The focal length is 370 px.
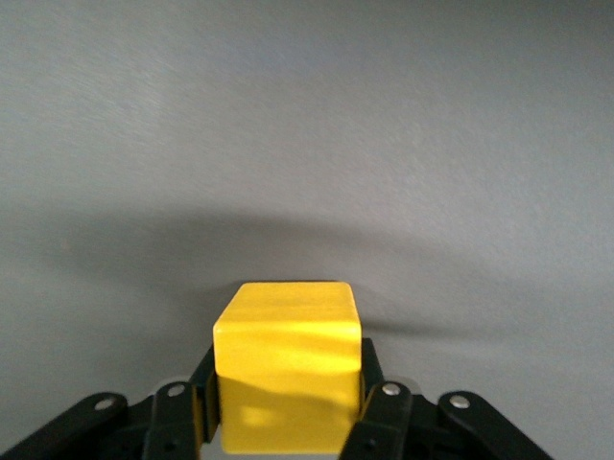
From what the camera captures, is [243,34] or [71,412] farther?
[243,34]

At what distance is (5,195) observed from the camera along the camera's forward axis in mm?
176

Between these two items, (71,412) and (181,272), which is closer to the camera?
(71,412)

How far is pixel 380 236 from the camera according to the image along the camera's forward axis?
17.9cm

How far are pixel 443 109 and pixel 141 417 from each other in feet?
0.557

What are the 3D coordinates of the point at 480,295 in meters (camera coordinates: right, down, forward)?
(0.084, 0.032, 0.182)

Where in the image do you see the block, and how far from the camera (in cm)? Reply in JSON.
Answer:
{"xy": [286, 379], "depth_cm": 12.5}

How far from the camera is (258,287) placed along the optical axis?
167 mm

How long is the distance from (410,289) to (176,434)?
126 mm

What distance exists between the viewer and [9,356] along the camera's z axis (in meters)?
0.187

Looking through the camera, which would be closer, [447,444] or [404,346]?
[447,444]

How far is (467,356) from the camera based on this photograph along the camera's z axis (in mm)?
187

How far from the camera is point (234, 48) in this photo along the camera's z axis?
167mm

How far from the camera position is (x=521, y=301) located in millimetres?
183

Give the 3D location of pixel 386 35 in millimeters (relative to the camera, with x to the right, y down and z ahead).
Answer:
(35, -89, 167)

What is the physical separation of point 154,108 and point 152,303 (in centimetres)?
9.4

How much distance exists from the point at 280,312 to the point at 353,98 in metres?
0.102

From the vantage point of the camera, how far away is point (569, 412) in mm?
191
